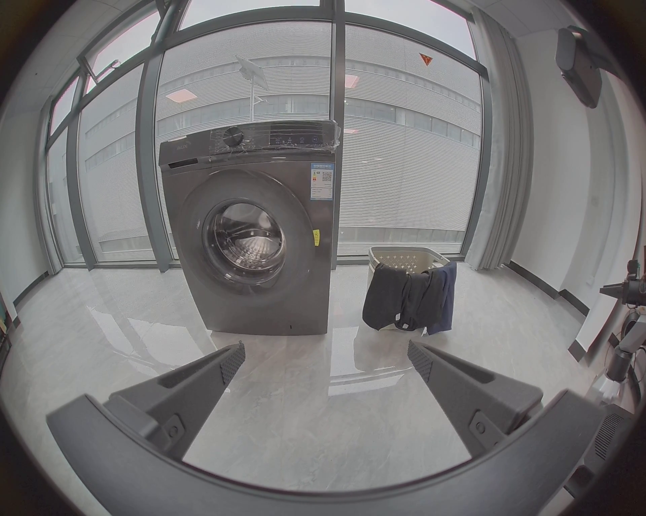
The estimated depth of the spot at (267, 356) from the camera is 660 mm.
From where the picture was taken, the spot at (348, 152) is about 1146 mm away.
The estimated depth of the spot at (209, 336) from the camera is 713 mm.
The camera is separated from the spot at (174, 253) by 1312 mm.
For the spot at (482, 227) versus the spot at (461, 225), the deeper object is the spot at (461, 225).
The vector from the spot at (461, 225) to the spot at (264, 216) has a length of 1893 mm.
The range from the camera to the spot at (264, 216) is 534 mm.
